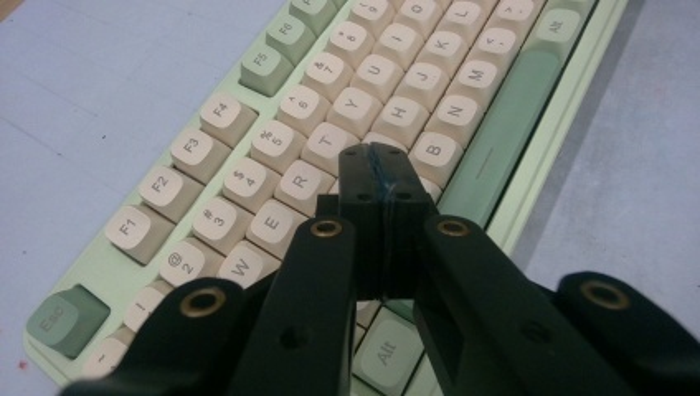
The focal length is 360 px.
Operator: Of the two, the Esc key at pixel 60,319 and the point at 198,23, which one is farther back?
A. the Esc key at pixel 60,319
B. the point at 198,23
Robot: B
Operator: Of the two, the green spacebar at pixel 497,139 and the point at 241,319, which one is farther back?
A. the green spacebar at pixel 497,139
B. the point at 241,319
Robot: A
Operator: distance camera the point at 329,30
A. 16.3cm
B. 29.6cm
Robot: A
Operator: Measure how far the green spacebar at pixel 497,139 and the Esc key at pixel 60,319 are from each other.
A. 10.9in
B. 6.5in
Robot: B
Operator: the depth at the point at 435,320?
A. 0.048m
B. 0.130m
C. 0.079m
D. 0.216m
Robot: C
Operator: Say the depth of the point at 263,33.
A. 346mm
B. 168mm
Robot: B
